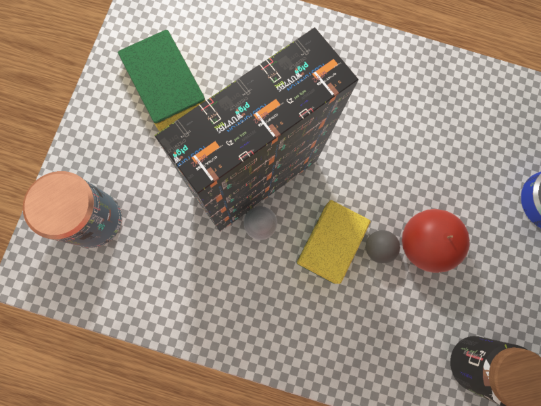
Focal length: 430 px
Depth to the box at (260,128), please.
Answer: Approximately 13.5 in.
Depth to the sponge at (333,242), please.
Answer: Approximately 21.0 in.
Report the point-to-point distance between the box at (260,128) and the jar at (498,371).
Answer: Approximately 13.9 in.
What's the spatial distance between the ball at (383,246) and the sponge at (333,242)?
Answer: Approximately 2.4 in.
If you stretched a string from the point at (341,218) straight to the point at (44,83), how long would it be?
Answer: Approximately 47.0 in.
